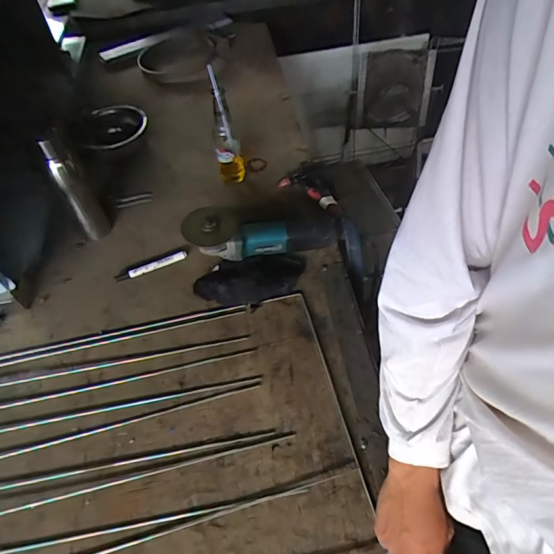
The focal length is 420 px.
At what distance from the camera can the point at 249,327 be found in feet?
2.419

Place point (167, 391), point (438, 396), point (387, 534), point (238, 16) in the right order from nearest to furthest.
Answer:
1. point (438, 396)
2. point (387, 534)
3. point (167, 391)
4. point (238, 16)

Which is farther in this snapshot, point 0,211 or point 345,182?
point 345,182

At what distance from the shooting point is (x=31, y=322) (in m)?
0.769

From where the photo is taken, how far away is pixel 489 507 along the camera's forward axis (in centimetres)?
40.2

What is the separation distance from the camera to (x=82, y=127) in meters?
1.088

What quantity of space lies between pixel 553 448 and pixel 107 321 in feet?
2.279

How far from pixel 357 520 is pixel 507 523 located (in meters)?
0.211

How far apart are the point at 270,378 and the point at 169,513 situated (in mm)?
233

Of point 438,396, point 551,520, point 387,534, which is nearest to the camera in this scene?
point 551,520

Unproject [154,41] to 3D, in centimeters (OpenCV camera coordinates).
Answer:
(-43.4, -83.7, 148.9)

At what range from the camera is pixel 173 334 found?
29.07 inches

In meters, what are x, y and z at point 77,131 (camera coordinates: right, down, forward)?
(-0.515, -0.375, 1.081)

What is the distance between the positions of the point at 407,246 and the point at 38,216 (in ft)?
2.564

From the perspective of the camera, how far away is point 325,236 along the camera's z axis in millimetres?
819

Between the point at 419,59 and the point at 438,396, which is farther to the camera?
the point at 419,59

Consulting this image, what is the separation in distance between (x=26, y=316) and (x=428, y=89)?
5.509ft

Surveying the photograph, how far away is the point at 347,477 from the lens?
0.578 meters

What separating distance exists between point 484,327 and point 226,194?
28.05 inches

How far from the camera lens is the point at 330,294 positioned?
78.1 centimetres

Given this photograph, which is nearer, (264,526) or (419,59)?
(264,526)

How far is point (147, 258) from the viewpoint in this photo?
85.6 cm

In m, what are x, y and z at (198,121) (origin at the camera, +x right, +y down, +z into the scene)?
(-0.223, -0.440, 1.184)
